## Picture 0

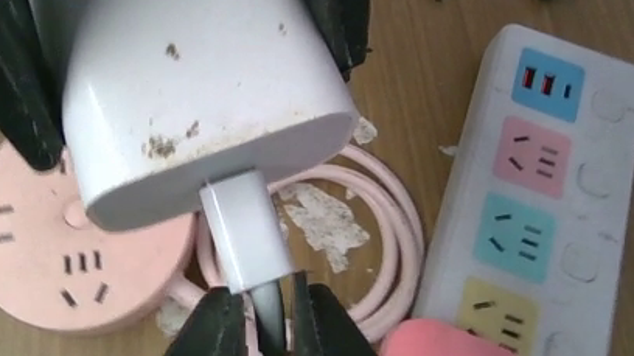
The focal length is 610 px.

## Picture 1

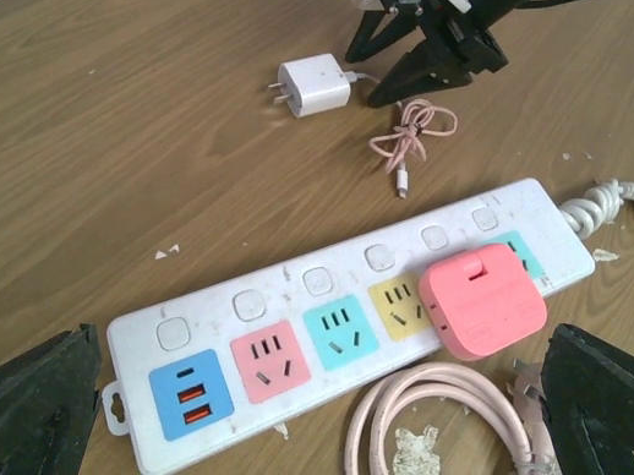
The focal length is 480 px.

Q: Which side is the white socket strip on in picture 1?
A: left
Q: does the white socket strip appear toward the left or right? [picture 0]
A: right
